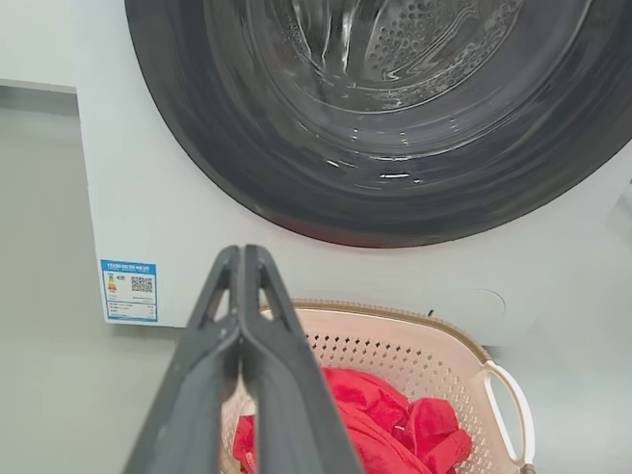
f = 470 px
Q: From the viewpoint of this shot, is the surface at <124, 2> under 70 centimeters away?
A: yes
